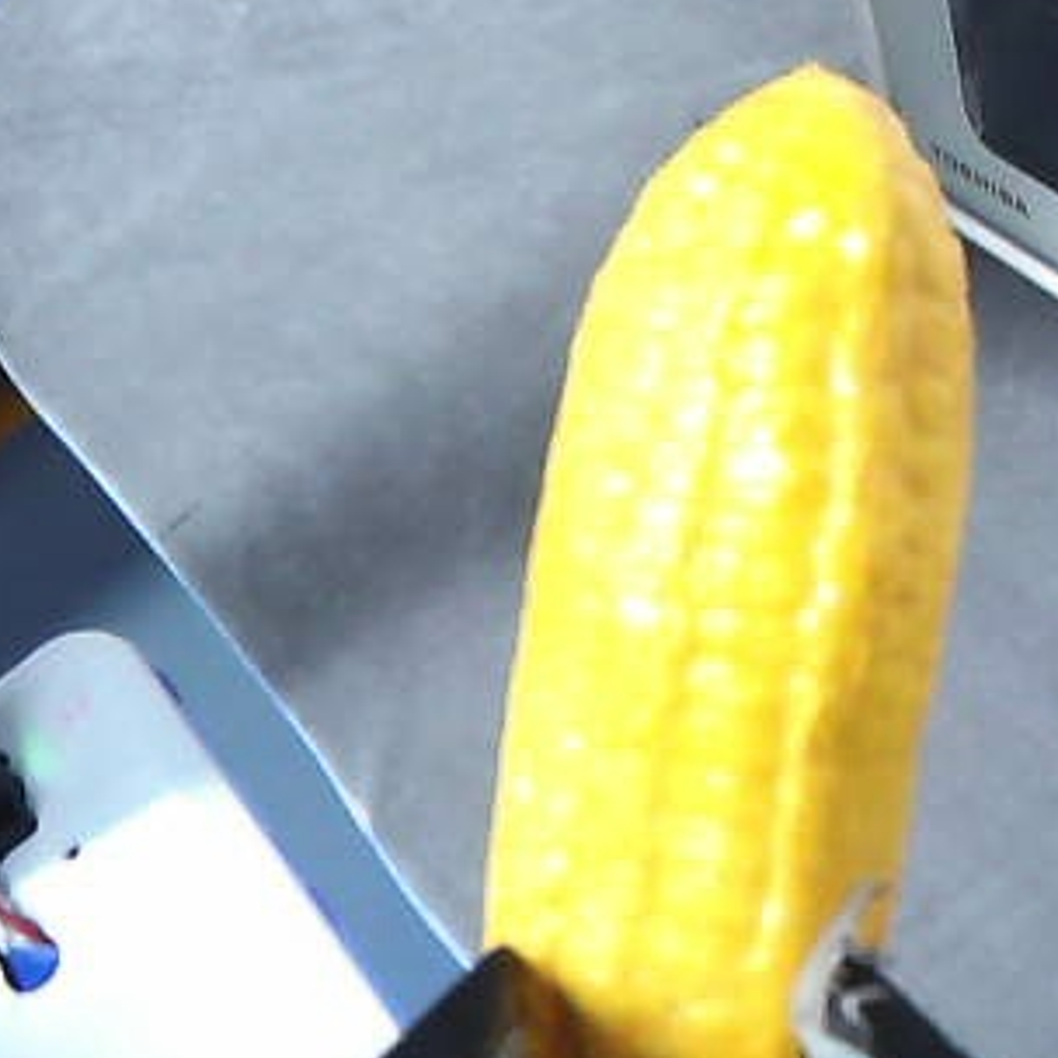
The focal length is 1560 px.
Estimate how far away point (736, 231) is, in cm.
11.9
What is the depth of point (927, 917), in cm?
43.6
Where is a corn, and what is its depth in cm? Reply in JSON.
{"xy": [756, 485], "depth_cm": 11.6}
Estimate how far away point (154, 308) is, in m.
0.625
